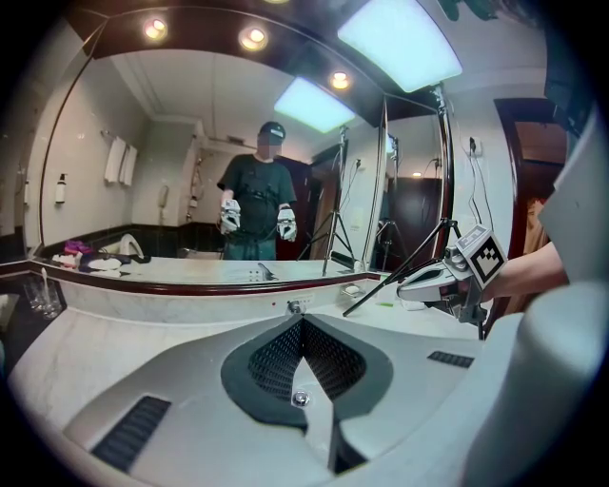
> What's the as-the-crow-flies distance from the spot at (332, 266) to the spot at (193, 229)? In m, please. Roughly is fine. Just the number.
2.04
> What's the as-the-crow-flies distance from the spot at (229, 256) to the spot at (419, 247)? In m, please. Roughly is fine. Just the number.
1.04
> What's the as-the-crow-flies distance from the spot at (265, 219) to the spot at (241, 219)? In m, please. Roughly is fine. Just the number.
0.17
